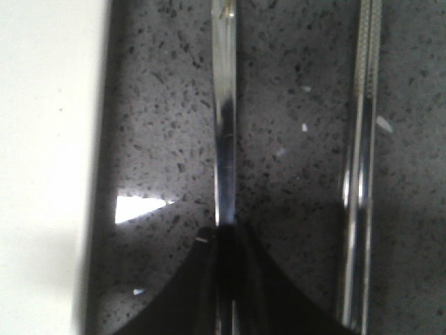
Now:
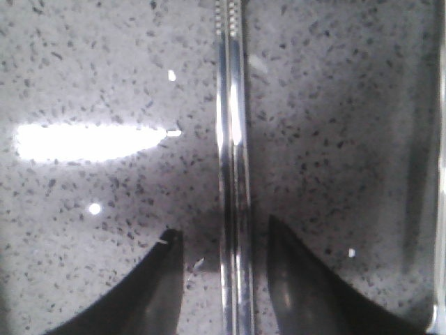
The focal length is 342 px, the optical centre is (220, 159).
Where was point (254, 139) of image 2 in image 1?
[375, 192]
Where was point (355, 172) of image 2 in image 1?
out of view
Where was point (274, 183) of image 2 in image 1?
[390, 238]
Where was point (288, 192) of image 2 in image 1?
[403, 247]
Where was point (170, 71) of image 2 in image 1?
[303, 124]
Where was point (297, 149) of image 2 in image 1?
[415, 205]
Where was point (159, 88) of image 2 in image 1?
[291, 137]
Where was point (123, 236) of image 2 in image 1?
hidden
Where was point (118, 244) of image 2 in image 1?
hidden
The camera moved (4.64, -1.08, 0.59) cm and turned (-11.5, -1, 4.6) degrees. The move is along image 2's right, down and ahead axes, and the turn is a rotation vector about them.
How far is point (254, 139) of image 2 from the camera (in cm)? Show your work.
Same point in image 1: (375, 192)
Lens distortion: small
Without the rotation = (375, 192) rotated by (11.5, 1, -4.6) degrees = (382, 110)
Shift in x = 382 - 254 = 128 px
Pixels from centre = 382 - 220 = 162 px
Depth = (focal length · move right - pixels from centre · move ahead) / shift = (342 · 4.64 - 162 · 0.59) / 128 = (1586.88 - 95.58) / 128 = 1491.3 / 128 = 11.7 cm
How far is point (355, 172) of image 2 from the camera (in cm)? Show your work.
Same point in image 1: out of view, so can't triangulate
Depth ≈ 12.1 cm
